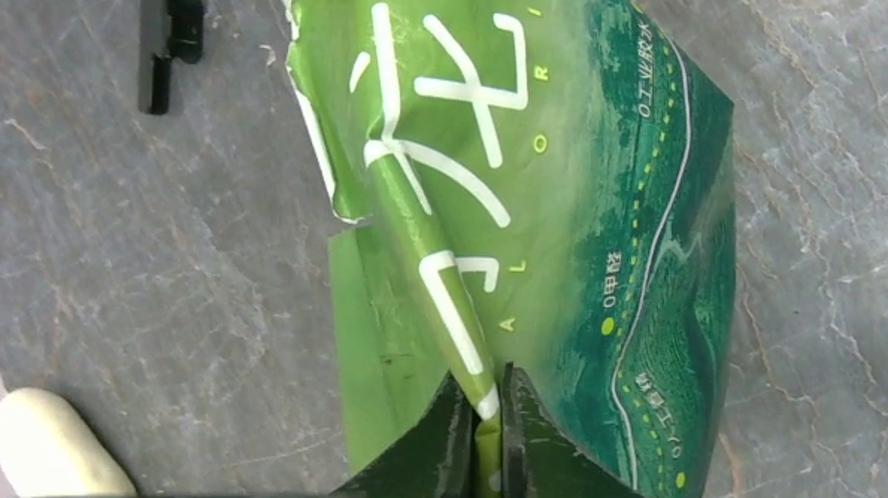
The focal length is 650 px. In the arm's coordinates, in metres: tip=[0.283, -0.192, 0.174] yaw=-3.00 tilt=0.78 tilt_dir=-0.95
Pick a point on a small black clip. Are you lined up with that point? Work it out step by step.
Small black clip: at (173, 12)
Going straight down, the gripper lands at: (641, 275)
Error right in the image ≈ -0.254 m
Error up in the image ≈ 0.131 m
Image right, in the arm's axes = (cos(yaw), sin(yaw)) = (cos(-3.00), sin(-3.00)) = (-0.990, -0.141)
Image up, in the arm's axes = (-sin(yaw), cos(yaw)) = (0.141, -0.990)
Move = error right × image right + error up × image up = -0.254 × (-0.990, -0.141) + 0.131 × (0.141, -0.990) = (0.270, -0.094) m
New position = tip + move = (0.283, -0.192) + (0.270, -0.094) = (0.553, -0.286) m
Distance to move = √(0.270² + (-0.094)²) = 0.286 m
Lined up (within 0.02 m)? 0.286 ≥ 0.02, so no
